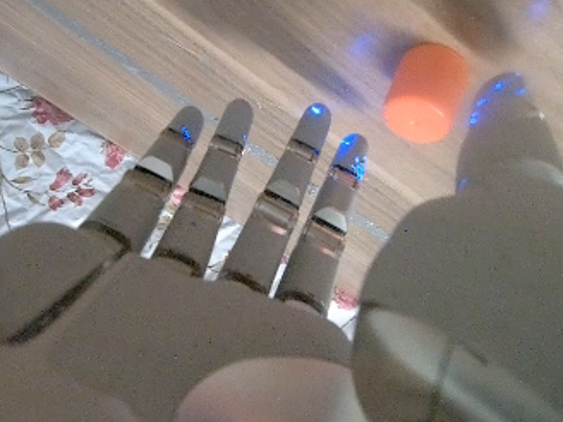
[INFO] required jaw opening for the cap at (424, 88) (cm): 3
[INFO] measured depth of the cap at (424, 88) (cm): 14
